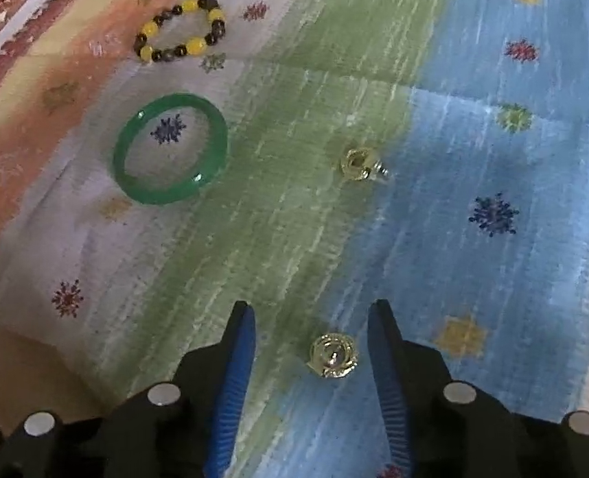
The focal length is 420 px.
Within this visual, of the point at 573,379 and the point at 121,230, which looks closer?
the point at 573,379

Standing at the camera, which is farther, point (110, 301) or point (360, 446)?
point (110, 301)

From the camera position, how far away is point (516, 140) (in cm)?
19.1

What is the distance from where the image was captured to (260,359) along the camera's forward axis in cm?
17.7

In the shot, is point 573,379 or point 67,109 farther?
point 67,109

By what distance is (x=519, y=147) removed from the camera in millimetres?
189

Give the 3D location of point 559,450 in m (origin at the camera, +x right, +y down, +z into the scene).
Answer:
(0.050, 0.042, 0.061)

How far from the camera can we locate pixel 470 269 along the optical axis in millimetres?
172

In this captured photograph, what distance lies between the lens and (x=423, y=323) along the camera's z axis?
16.7 cm

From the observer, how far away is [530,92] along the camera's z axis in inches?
7.87

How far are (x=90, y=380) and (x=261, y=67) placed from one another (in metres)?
0.208

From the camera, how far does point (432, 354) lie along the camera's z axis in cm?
9.3

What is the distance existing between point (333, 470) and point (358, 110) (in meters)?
0.178

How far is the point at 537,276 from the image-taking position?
16.2 cm

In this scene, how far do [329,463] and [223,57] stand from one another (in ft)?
0.815

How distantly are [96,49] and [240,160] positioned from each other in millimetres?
208

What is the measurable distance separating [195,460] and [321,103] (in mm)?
202

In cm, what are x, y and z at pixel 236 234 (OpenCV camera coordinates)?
(-2.9, -0.2, 20.7)

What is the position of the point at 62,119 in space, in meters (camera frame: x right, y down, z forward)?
(-0.179, -0.088, 0.278)

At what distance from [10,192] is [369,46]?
270mm

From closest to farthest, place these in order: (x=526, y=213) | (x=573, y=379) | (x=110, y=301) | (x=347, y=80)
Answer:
(x=573, y=379)
(x=526, y=213)
(x=110, y=301)
(x=347, y=80)

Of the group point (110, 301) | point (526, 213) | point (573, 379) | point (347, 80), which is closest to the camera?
point (573, 379)

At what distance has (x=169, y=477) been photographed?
65 millimetres
